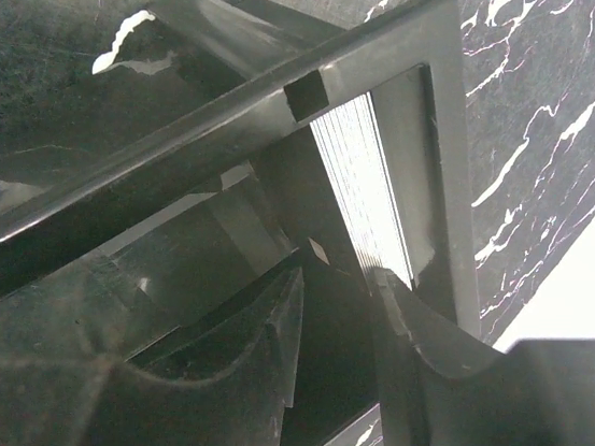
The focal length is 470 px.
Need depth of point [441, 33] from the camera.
roughly 3.3 inches
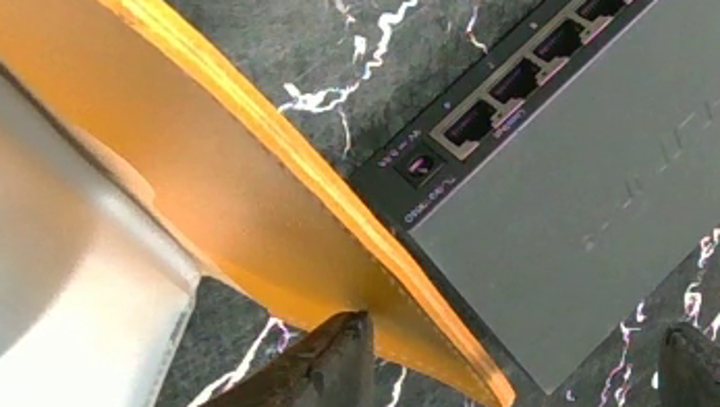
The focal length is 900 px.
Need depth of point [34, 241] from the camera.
roughly 6.5 inches
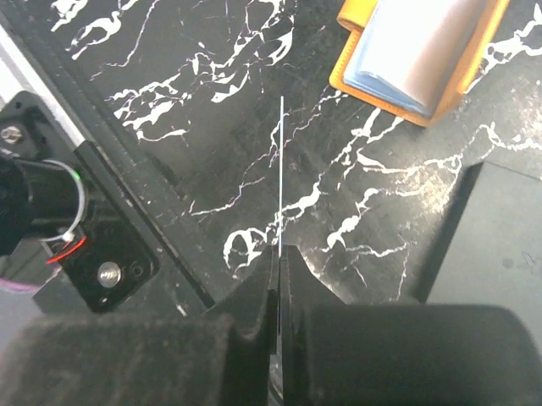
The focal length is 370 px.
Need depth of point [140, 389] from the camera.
roughly 1.2 inches
